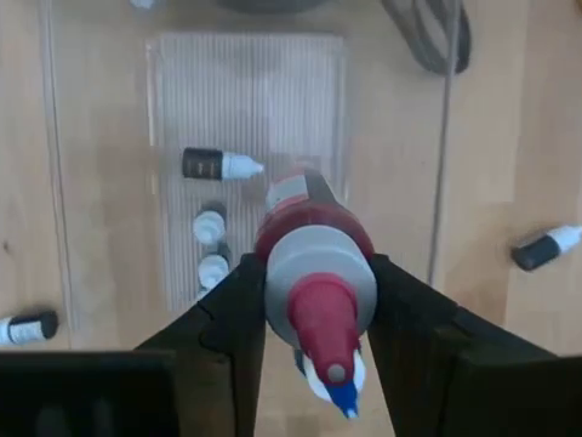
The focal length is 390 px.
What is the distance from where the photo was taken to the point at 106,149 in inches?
9.57

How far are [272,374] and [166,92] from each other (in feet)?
0.679

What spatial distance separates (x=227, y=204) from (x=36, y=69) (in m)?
0.141

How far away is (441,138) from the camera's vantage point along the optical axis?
26.4 centimetres

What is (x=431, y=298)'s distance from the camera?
0.081 m

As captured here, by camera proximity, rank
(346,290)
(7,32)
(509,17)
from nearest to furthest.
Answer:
(346,290) < (7,32) < (509,17)

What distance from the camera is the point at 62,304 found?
258 mm

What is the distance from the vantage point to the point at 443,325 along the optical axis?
2.71 inches

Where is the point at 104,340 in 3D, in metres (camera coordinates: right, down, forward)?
(-0.130, 0.085, 0.266)

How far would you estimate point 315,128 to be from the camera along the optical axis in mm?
255

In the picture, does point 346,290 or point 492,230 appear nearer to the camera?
point 346,290

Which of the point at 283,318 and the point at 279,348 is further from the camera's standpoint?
the point at 279,348

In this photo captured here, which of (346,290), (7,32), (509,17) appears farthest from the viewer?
(509,17)

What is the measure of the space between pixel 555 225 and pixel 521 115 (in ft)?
0.268

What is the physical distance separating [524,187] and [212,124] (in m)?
0.215

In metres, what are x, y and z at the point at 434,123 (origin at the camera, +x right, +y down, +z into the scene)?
(0.094, -0.063, 0.262)

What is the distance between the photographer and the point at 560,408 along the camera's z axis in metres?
0.040

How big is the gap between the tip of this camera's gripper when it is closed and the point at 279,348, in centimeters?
18.9

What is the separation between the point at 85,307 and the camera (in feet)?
0.855

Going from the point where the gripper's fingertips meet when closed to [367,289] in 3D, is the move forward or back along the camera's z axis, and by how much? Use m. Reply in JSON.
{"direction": "back", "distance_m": 0.019}

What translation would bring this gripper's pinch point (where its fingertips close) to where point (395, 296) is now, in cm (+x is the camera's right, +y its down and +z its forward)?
(1.6, -0.2, -2.7)

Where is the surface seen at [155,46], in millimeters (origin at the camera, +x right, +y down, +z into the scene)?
(-83, -105, 235)

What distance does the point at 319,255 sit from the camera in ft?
0.298

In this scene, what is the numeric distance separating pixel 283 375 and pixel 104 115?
215mm

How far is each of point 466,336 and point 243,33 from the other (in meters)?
0.227

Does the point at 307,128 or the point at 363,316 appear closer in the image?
the point at 363,316

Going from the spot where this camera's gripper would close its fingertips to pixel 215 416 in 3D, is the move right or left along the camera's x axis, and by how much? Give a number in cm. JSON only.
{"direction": "left", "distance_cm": 1.7}
